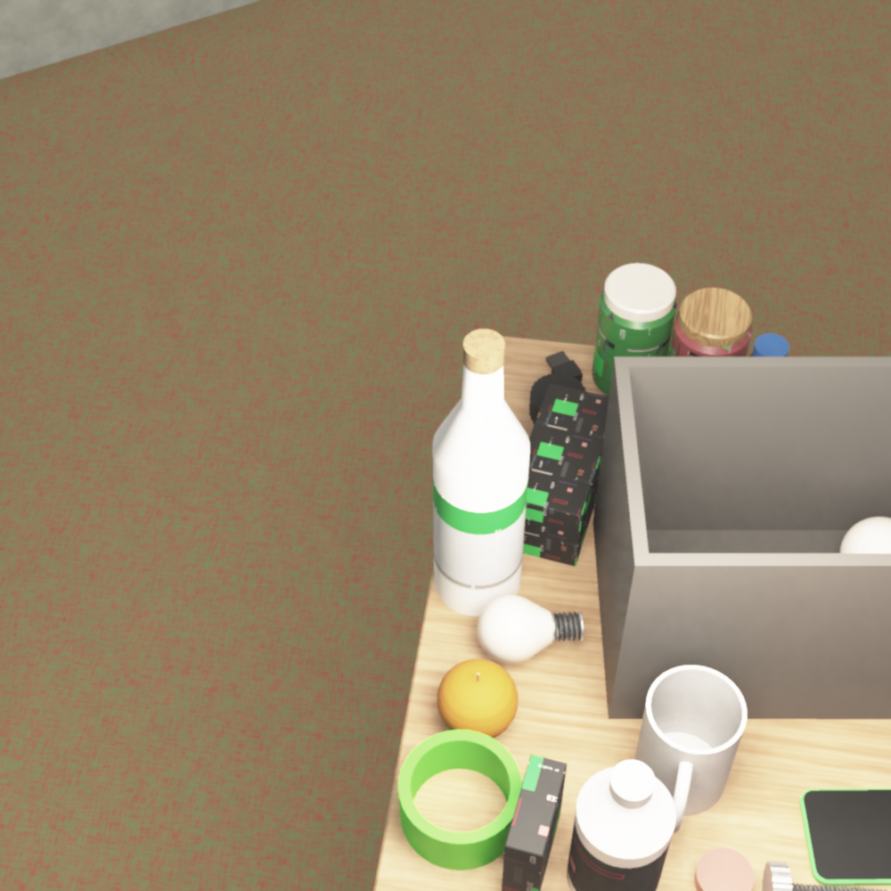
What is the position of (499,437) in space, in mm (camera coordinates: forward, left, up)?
(1099, -41, 6)

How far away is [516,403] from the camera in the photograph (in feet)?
4.634

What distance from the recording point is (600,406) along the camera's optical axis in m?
1.310

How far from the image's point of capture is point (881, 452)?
122.6 centimetres

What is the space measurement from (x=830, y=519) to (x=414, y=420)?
1.392m

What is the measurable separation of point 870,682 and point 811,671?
2.05 inches

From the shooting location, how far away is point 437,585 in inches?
49.79

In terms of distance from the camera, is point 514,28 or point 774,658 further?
point 514,28

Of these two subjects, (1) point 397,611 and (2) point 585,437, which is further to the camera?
(1) point 397,611

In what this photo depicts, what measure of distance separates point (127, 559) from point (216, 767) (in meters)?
0.423

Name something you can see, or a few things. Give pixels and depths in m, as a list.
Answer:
- bulb (524,628): 1.190 m
- bottle (479,486): 1.116 m

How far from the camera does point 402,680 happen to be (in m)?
2.288

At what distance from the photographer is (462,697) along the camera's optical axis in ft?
3.751

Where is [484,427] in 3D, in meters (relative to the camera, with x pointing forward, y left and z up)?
(1.092, -0.029, 0.014)

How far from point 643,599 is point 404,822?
0.253 metres

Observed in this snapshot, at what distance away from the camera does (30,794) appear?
7.105 ft

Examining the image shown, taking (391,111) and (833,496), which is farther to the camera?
(391,111)

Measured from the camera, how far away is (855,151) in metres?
3.104
